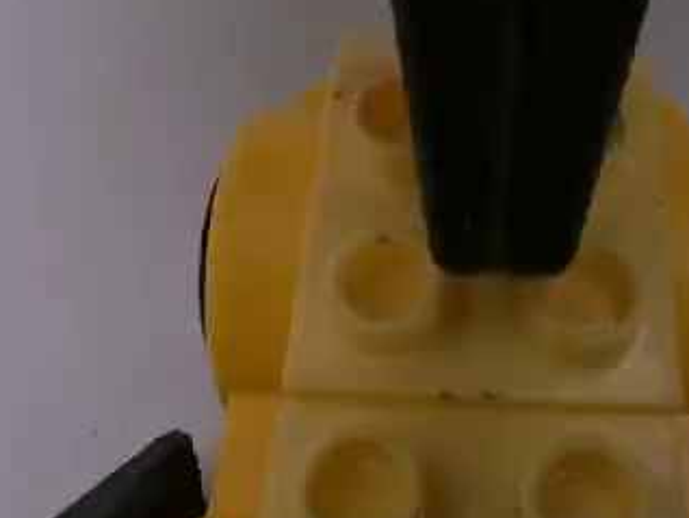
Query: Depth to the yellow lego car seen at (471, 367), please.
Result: 0.064 m
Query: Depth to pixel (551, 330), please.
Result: 0.063 m
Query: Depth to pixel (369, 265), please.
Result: 0.068 m
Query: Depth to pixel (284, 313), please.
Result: 0.077 m
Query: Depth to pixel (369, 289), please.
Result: 0.068 m
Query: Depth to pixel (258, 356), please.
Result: 0.078 m
